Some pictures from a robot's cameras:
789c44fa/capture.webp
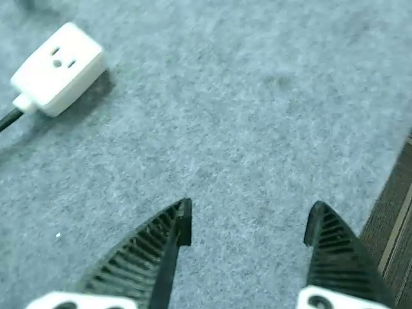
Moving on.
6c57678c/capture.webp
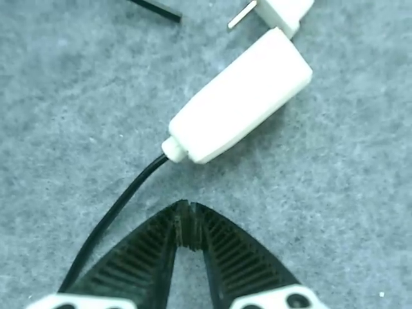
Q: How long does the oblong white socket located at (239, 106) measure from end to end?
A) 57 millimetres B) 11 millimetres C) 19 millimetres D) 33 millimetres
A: A)
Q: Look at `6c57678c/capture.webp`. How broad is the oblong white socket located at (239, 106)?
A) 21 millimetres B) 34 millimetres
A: A)
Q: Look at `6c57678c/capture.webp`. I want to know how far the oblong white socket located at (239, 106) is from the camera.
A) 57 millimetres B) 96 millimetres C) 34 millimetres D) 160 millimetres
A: B)
